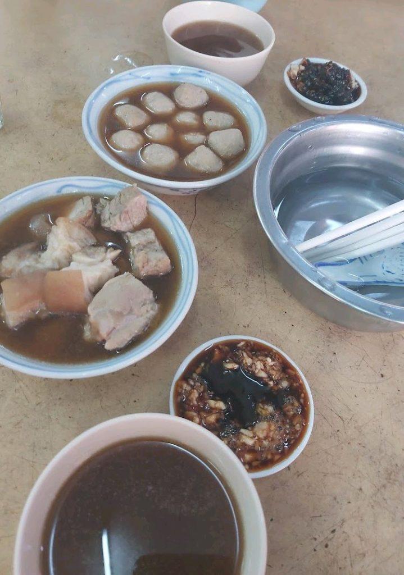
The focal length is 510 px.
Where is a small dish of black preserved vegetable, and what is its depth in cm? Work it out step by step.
Location: (325, 82)
Edges: (287, 71), (360, 94)
Size in pixels = √((360 - 287)² + (94 - 71)²) = 77 px
Physical size ≈ 8.2 cm
Depth = focal length · physical size / size in pixels = 510 · 8.2 / 77 = 54.3 cm
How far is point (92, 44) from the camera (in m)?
0.596
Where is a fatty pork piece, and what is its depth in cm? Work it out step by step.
Location: (120, 311)
Edges: (96, 340), (143, 283)
Size in pixels = √((143 - 96)² + (340 - 283)²) = 74 px
Physical size ≈ 5.2 cm
Depth = focal length · physical size / size in pixels = 510 · 5.2 / 74 = 35.8 cm
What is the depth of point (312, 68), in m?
0.553
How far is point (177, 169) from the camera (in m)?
0.448
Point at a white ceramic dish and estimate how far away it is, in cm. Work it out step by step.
Location: (175, 76)
Edges: (84, 109), (264, 132)
Size in pixels = √((264 - 84)² + (132 - 109)²) = 181 px
Physical size ≈ 16.9 cm
Depth = focal length · physical size / size in pixels = 510 · 16.9 / 181 = 47.6 cm
